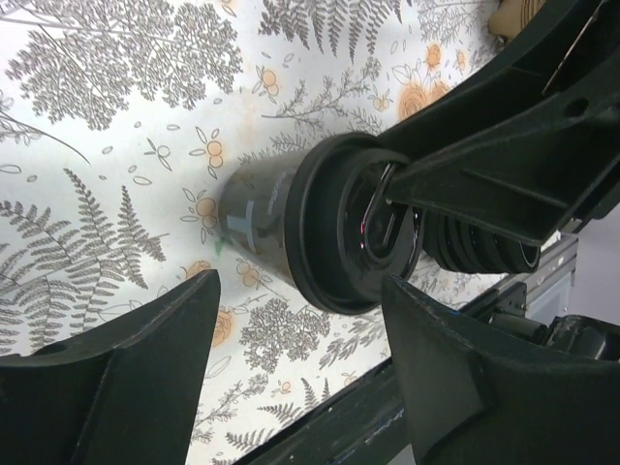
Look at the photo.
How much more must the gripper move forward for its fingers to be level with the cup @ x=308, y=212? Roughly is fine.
3 centimeters
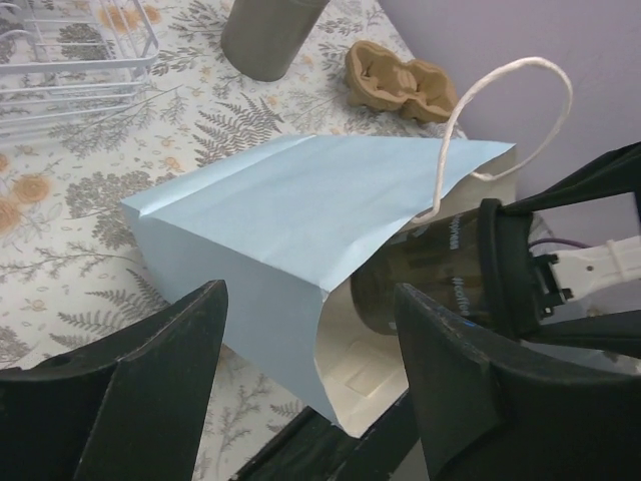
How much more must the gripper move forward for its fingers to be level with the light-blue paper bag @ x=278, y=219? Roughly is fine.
9 centimeters
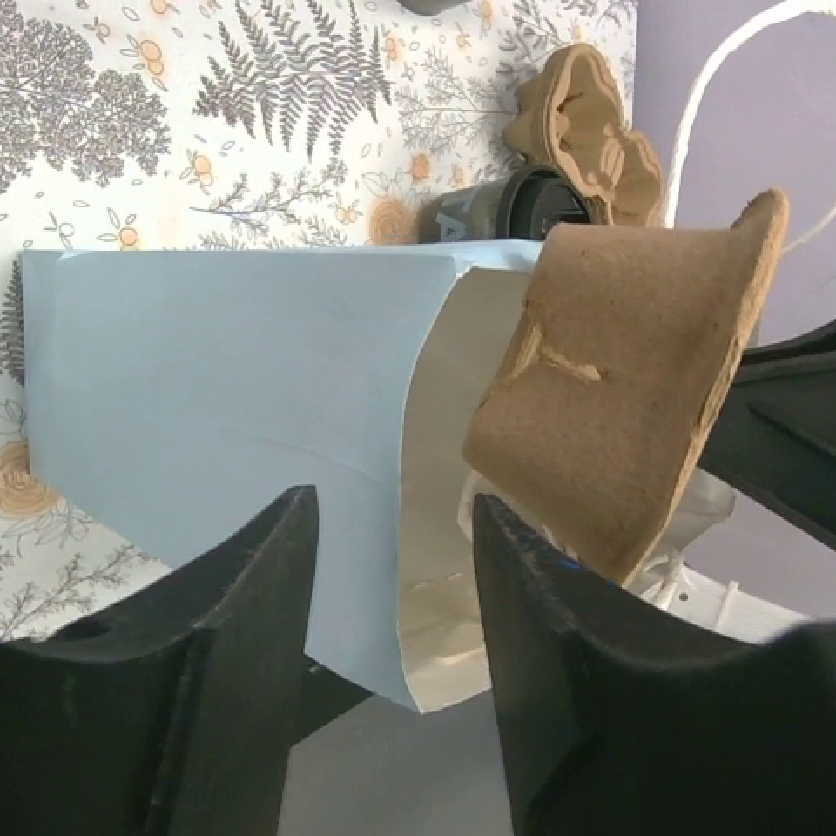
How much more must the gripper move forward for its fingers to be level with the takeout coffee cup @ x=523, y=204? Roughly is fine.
31 centimeters
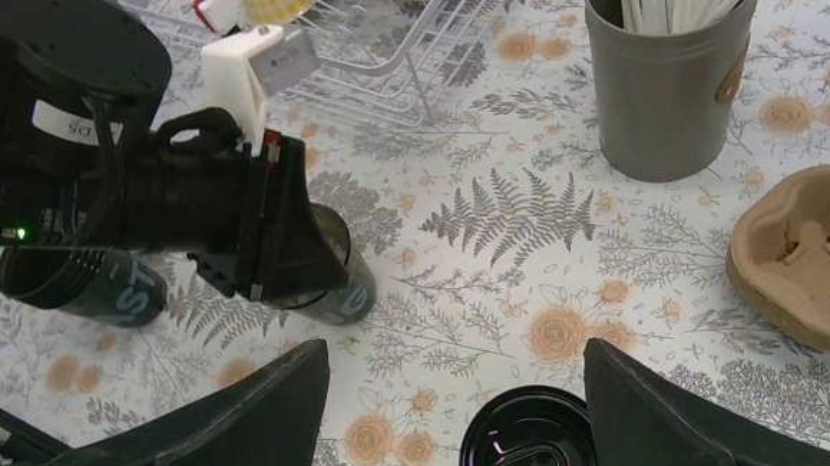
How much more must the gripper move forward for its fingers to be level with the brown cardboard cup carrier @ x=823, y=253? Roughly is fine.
18 centimeters
